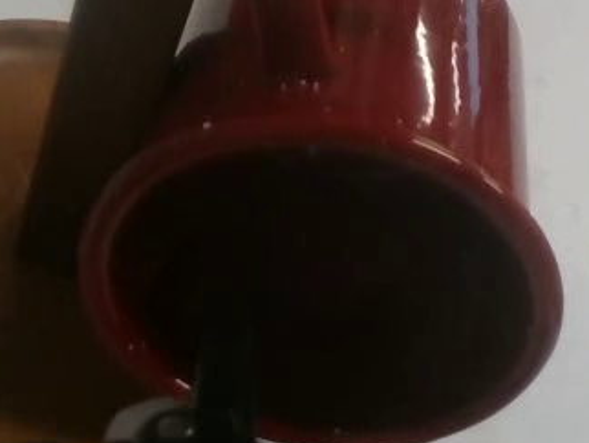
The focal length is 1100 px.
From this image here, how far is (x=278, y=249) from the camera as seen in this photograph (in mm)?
282

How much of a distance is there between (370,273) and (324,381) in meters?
0.030

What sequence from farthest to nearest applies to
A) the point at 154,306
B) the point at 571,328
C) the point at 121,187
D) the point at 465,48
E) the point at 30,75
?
the point at 571,328, the point at 30,75, the point at 154,306, the point at 465,48, the point at 121,187

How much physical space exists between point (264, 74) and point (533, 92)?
0.775 feet

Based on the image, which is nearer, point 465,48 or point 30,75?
point 465,48

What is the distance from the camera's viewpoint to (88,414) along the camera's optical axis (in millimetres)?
272

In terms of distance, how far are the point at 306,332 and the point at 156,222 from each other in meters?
0.047

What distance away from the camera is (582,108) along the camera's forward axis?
16.78 inches

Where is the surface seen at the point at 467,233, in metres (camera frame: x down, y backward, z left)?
(0.003, -0.262, -0.041)

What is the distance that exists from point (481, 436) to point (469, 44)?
13.8 cm

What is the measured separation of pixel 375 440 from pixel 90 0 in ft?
0.381

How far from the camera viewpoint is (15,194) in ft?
0.982

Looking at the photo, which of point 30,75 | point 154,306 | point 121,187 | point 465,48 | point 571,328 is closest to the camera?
point 121,187

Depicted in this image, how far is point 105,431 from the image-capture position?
0.890 ft

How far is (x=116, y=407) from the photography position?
275 mm

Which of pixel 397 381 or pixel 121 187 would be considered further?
pixel 397 381

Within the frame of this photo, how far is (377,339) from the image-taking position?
271 mm

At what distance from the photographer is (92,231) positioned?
0.720 feet

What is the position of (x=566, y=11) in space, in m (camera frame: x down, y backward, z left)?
(-0.088, -0.460, -0.114)

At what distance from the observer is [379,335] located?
271 millimetres

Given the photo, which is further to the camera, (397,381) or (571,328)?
(571,328)

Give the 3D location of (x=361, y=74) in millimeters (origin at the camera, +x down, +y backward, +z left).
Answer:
(-28, -209, -13)

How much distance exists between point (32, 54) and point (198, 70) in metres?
0.119
